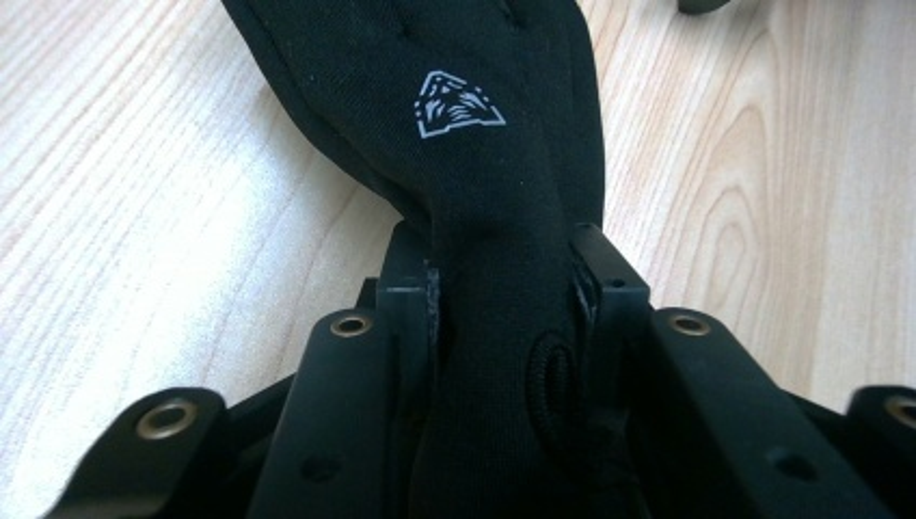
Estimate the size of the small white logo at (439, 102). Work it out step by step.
True size ~ 1.4 cm
Edges: (416, 107), (484, 95)
Size in pixels = sqrt((484 - 416)**2 + (107 - 95)**2) = 69 px
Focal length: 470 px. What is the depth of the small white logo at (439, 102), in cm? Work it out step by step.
Distance from the camera = focal length * true size / size in pixels = 470 * 1.4 / 69 = 9.5 cm
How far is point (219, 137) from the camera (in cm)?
12.6
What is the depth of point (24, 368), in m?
0.102
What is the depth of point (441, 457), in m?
0.080
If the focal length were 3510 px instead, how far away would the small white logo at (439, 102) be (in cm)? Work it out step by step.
Distance from the camera = focal length * true size / size in pixels = 3510 * 1.4 / 69 = 71.2 cm
